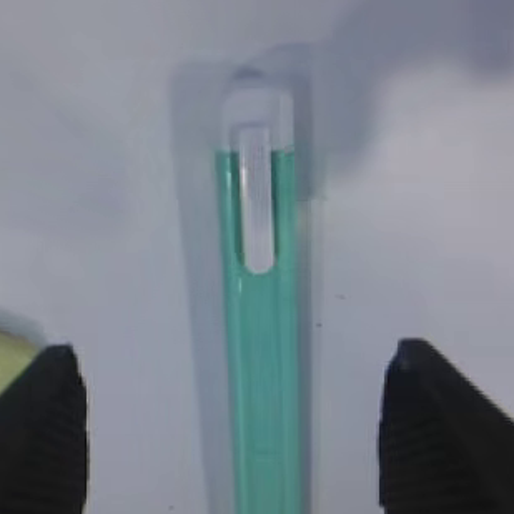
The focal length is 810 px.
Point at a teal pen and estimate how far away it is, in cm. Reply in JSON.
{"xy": [255, 158], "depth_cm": 15.4}
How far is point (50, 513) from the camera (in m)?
0.100
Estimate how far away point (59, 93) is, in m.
0.165
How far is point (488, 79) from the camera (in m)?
0.159
